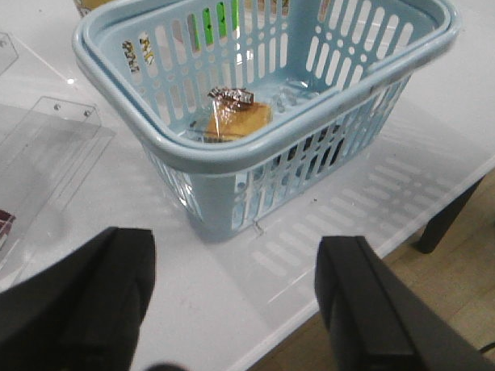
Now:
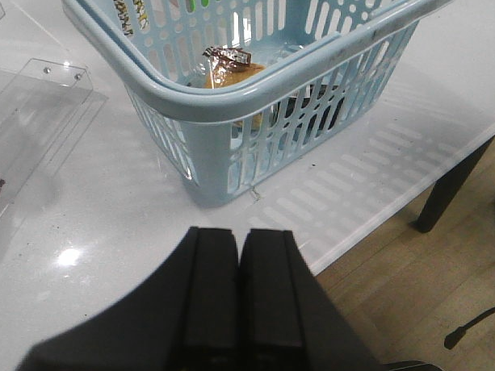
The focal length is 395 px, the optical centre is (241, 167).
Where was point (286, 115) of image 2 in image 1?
[288, 158]
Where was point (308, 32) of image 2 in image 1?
[308, 70]
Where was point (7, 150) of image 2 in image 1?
[19, 185]
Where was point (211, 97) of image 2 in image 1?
[218, 154]
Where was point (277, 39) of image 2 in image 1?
[279, 76]
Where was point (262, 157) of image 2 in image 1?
[265, 195]
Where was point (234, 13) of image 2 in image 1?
[238, 54]
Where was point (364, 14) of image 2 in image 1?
[363, 56]
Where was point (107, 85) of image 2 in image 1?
[115, 119]
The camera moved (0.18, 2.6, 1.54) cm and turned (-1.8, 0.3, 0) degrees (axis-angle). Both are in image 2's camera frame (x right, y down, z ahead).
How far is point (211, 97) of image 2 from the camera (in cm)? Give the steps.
In image 1: (218, 154)
Lens distortion: small
With the camera's turn undone = (218, 154) rotated by (1.8, -0.3, 0) degrees = (216, 142)
Disparity in y = 142 − 97 = 45 px
Pixels from centre = 142 − 167 = -25 px
Depth = (focal length × move down − pixels from centre × move ahead) ÷ disparity = (395 × 2.6 − (-25) × 1.54) ÷ 45 = (1027 − (-38.5)) ÷ 45 = 1065.5 ÷ 45 = 23.7 cm
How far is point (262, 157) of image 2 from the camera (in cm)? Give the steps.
In image 1: (265, 195)
Lens distortion: small
With the camera's turn undone = (265, 195) rotated by (1.8, -0.3, 0) degrees = (263, 183)
Disparity in y = 183 − 157 = 26 px
Pixels from centre = 183 − 167 = 16 px
Depth = (focal length × move down − pixels from centre × move ahead) ÷ disparity = (395 × 2.6 − 16 × 1.54) ÷ 26 = (1027 − 24.64) ÷ 26 = 1002.36 ÷ 26 = 38.6 cm
